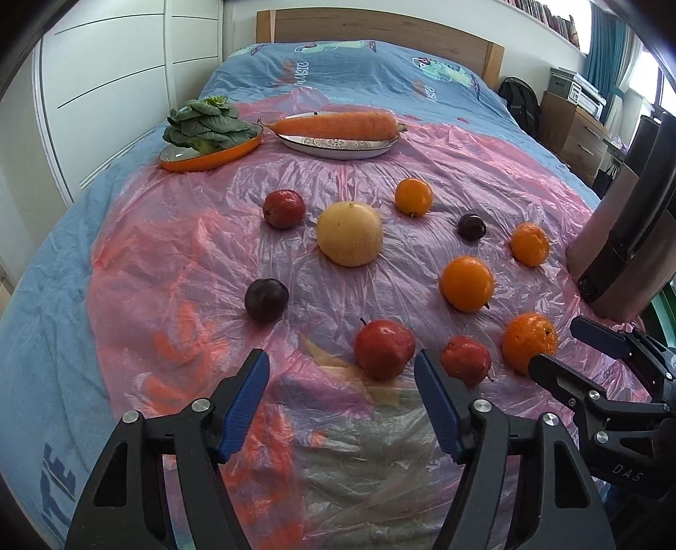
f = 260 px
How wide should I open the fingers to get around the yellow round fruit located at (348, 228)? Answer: To grasp the yellow round fruit located at (348, 228), the gripper must open about 4.7 cm.
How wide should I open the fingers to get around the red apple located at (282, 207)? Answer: To grasp the red apple located at (282, 207), the gripper must open about 3.5 cm.
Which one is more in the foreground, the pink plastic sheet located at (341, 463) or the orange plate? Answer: Between the pink plastic sheet and the orange plate, the one that comes first in depth is the pink plastic sheet.
